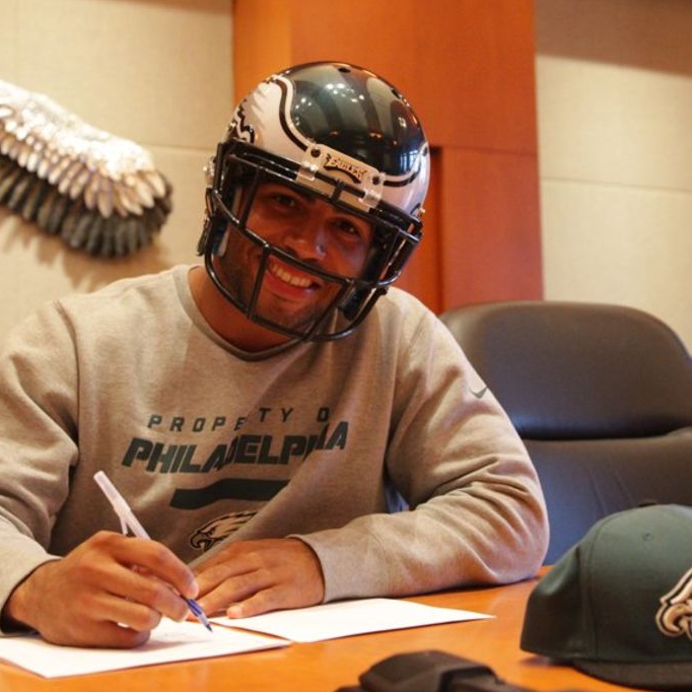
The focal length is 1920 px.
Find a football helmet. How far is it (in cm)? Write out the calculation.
Position in the image: (328, 175)
Edge pixels: (278, 331), (353, 66)
Span in pixels = √((353 - 278)² + (331 - 66)²) = 275 px
True span ≈ 25.6 cm
Distance = focal length × true span / span in pixels = 1920 × 25.6 / 275 = 178.7 cm
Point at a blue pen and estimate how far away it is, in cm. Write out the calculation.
Position in the image: (138, 530)
Edge pixels: (96, 474), (212, 631)
Span in pixels = √((212 - 96)² + (631 - 474)²) = 195 px
True span ≈ 14.7 cm
Distance = focal length × true span / span in pixels = 1920 × 14.7 / 195 = 144.7 cm
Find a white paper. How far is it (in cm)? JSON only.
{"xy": [106, 660], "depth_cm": 136.2}
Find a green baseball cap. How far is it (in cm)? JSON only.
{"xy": [674, 606], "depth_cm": 123.3}
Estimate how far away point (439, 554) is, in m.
1.726
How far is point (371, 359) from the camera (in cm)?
194.7
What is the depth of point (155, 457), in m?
1.836
